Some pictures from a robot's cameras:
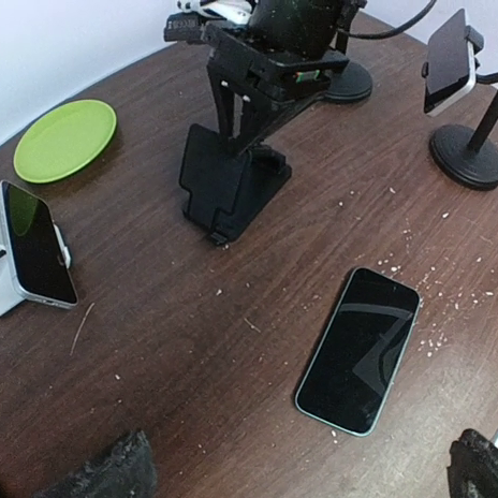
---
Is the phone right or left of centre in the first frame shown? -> Right
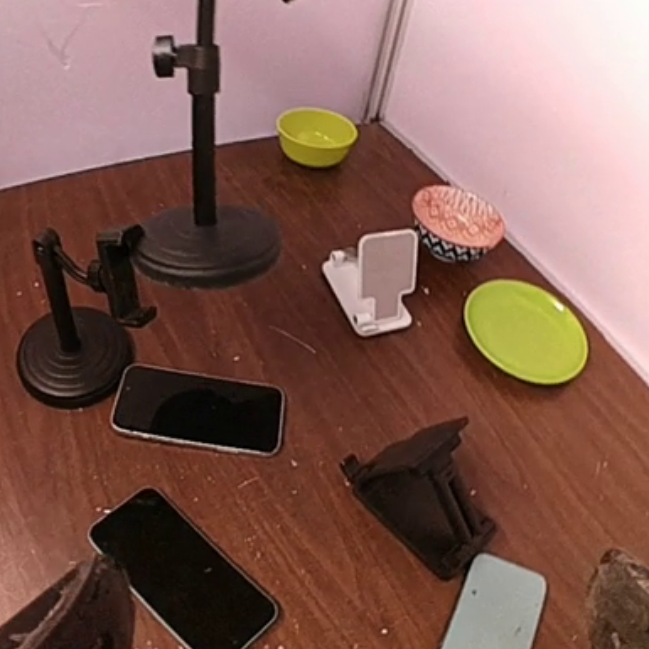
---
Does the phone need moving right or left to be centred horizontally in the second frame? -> Right
